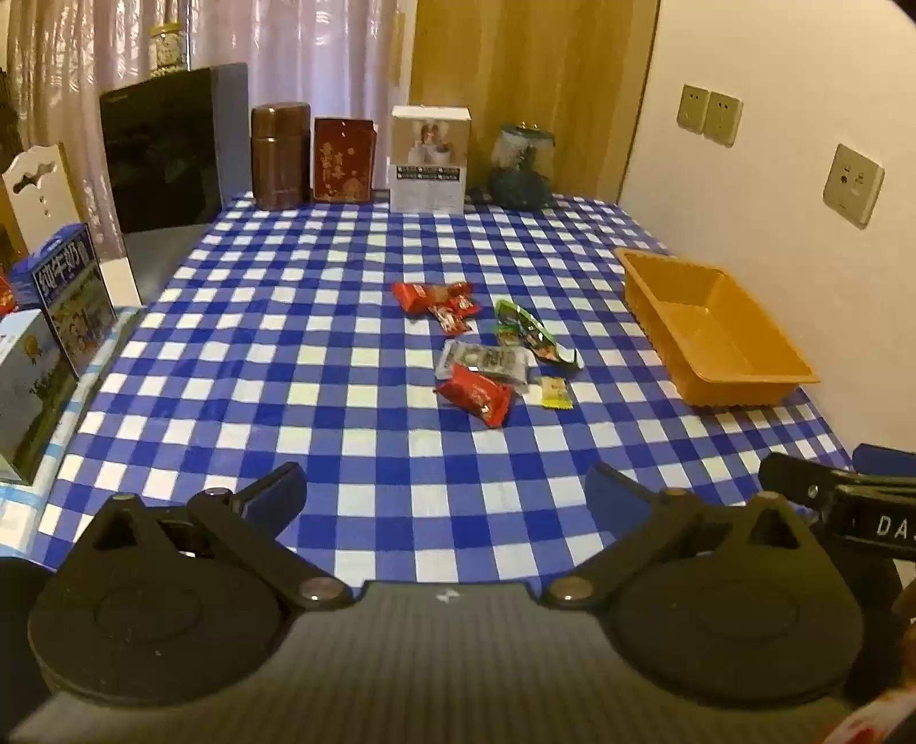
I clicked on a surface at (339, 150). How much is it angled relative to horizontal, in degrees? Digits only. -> 89
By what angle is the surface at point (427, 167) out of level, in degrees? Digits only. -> 89
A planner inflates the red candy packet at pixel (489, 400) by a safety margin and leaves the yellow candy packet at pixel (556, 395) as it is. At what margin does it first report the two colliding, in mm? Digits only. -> 32
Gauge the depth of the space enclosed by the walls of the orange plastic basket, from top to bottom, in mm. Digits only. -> 63
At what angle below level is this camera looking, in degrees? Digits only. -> 41
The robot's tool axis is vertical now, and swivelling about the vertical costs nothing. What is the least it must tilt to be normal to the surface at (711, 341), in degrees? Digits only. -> 1
